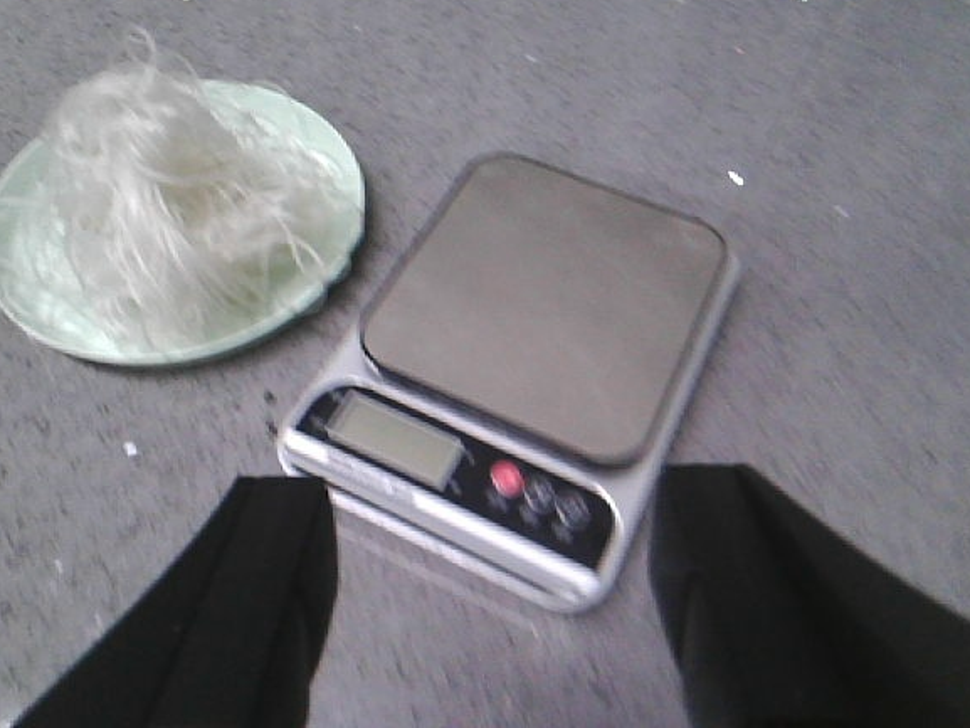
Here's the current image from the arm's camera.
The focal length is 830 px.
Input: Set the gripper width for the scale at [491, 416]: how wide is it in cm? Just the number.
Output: 14.2
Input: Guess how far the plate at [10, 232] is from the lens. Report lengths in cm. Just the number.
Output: 40.8
